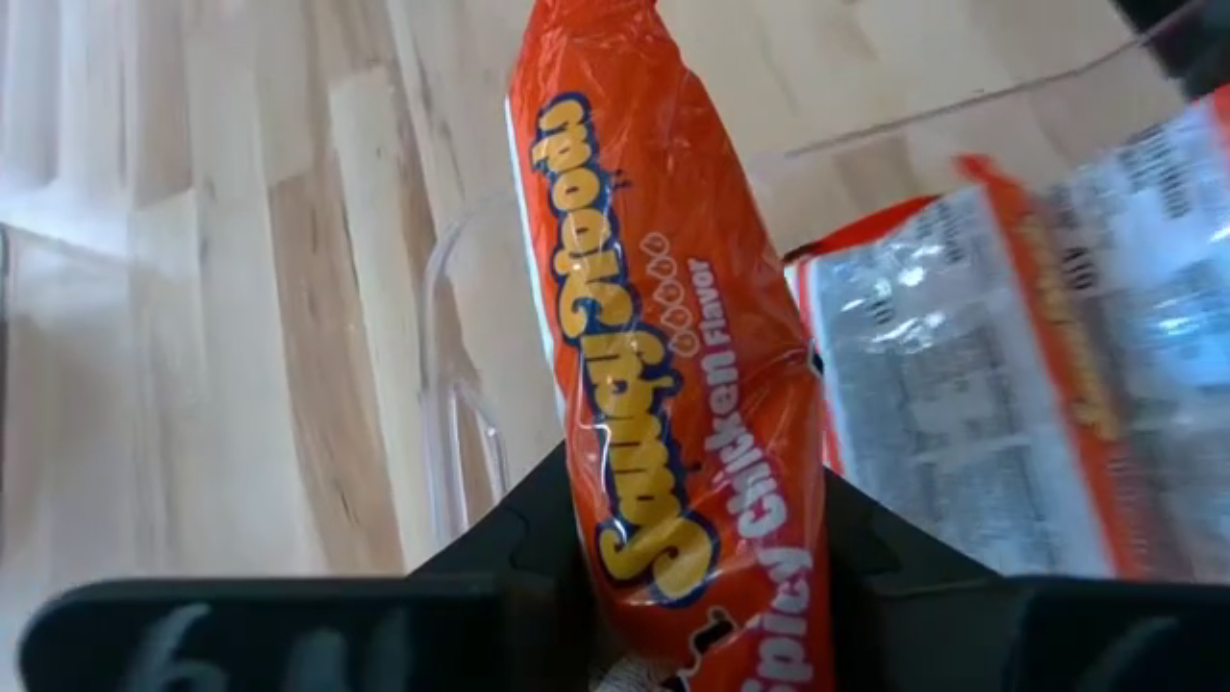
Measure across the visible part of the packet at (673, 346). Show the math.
Actual size ~ 2.8 cm
Edge pixels: (554, 370), (797, 323)
Apparent size = sqrt((797 - 554)**2 + (370 - 323)**2) = 248 px
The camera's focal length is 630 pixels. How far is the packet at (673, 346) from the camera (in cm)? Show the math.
Depth = focal length * actual size / apparent size = 630 * 2.8 / 248 = 7.1 cm
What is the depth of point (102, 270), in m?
0.35
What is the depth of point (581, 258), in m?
0.07
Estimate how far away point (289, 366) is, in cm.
30.2
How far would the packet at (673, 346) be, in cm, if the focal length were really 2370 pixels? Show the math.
Depth = focal length * actual size / apparent size = 2370 * 2.8 / 248 = 26.8 cm
